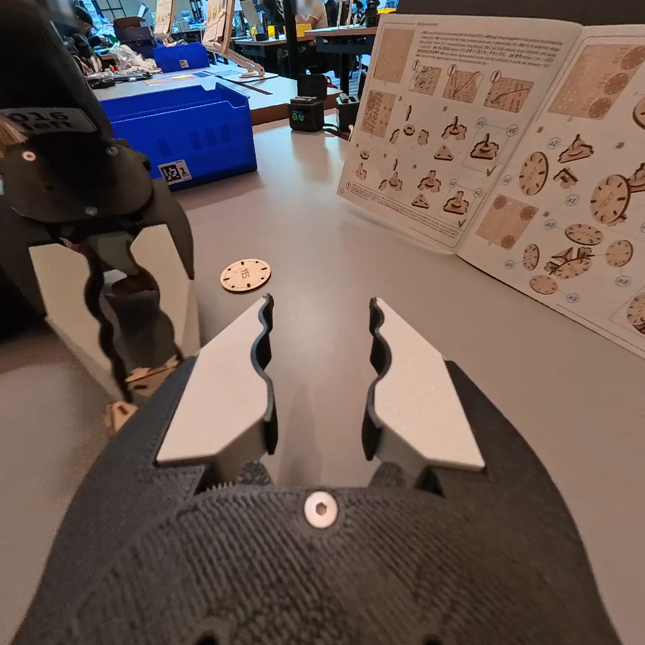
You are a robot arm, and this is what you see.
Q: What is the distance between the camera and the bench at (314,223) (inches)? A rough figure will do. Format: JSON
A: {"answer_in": 14}
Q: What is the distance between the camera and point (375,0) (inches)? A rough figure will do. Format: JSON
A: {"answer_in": 76}
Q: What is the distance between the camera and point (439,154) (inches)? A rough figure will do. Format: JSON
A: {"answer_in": 10}
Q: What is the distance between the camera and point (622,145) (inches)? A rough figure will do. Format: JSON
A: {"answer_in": 7}
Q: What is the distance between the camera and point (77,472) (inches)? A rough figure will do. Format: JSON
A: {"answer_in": 7}
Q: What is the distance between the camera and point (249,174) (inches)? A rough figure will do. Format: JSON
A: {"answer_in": 19}
